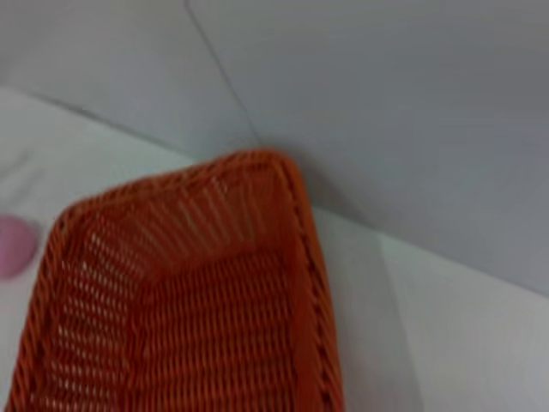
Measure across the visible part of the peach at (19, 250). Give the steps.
Physical size ≈ 5.7 cm
Edges: (19, 217), (19, 274)
Size in the image = 274 − 217 = 57 px
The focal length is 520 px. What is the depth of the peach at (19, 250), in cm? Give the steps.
Distance from the camera = focal length × physical size / size in the image = 520 × 5.7 / 57 = 52.0 cm
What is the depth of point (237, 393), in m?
0.381
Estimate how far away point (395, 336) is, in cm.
37.5
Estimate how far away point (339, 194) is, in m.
0.411
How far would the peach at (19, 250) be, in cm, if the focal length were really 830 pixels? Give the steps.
Distance from the camera = focal length × physical size / size in the image = 830 × 5.7 / 57 = 83.0 cm
